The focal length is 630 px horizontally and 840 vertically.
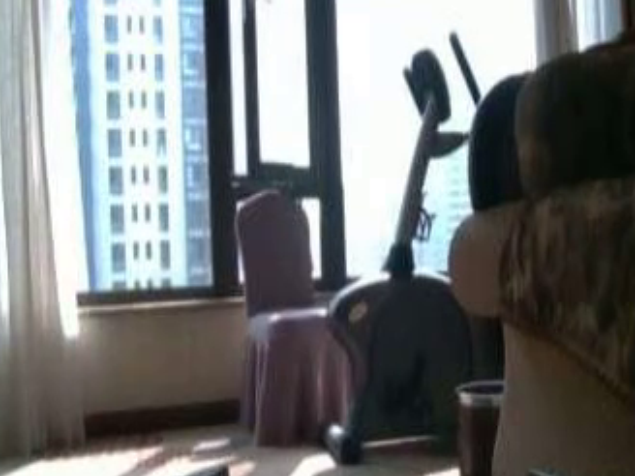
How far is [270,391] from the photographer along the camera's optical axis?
8.848 ft

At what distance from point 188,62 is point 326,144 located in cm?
77.7

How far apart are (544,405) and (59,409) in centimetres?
221.7

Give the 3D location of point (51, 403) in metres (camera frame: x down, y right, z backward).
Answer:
(0.557, -1.186, -2.845)

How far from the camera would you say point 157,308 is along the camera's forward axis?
3.062m

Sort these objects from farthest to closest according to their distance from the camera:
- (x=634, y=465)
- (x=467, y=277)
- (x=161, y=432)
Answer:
(x=161, y=432) → (x=467, y=277) → (x=634, y=465)

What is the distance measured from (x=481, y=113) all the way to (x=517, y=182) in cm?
16.7

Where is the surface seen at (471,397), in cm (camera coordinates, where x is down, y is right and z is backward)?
(35.8, 46.4, -184.9)

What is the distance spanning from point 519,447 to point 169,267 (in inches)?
83.71

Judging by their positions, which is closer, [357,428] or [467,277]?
[467,277]

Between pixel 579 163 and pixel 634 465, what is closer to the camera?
pixel 634 465

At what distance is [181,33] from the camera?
331.2cm

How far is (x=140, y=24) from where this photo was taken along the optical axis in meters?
3.269

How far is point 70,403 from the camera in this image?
2864 millimetres

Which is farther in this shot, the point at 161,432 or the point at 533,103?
the point at 161,432

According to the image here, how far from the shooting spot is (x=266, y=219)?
10.356 ft

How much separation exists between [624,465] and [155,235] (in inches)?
98.71

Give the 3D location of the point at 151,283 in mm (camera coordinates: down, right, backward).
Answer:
(173, -825, -3200)

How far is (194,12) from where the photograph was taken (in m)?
3.338

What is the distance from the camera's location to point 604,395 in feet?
4.096

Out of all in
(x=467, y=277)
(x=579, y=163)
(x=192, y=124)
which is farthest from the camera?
(x=192, y=124)

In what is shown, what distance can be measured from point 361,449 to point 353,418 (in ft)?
0.457

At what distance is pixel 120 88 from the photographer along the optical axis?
10.583 ft
